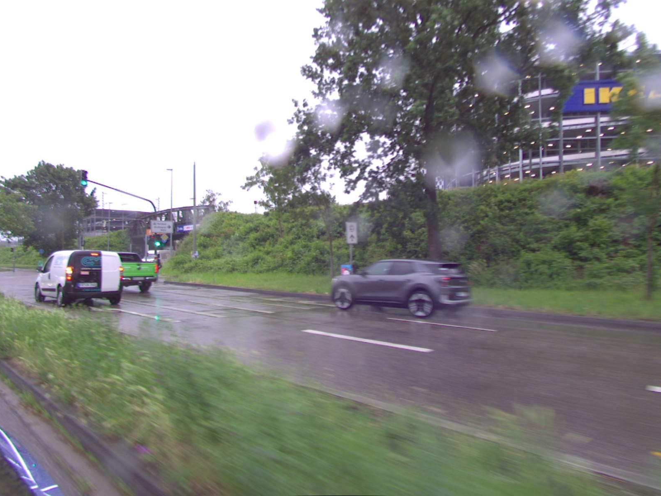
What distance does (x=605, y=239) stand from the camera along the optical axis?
733 inches

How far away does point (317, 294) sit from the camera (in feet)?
58.2

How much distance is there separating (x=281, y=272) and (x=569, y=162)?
4888 centimetres

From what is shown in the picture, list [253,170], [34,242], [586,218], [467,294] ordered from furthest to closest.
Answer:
1. [34,242]
2. [253,170]
3. [586,218]
4. [467,294]

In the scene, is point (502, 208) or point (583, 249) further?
point (502, 208)

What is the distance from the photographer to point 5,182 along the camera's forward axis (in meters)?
70.8

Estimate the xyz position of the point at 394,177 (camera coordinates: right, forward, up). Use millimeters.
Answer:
(2941, 18765, 3153)

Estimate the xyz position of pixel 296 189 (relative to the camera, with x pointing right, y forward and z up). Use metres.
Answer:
(-1.66, 20.39, 2.82)

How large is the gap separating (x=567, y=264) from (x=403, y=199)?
812 cm

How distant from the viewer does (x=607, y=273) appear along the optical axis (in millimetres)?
16642

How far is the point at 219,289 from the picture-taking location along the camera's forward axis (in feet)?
72.6

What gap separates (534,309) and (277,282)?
15.9 metres

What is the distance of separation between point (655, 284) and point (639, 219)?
492 centimetres

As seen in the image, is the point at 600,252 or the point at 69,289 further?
the point at 600,252

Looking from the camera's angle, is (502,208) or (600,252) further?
(502,208)

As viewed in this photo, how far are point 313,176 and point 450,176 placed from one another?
6.65 meters

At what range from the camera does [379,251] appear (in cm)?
2613

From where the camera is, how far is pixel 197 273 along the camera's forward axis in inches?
1290

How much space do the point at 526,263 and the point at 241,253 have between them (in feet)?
81.0

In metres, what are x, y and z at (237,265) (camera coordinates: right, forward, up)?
(-7.29, 32.65, -1.31)

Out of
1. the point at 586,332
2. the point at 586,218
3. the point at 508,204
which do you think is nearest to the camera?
the point at 586,332

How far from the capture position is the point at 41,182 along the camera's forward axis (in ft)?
226

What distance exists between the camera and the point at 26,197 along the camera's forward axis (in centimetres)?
6780
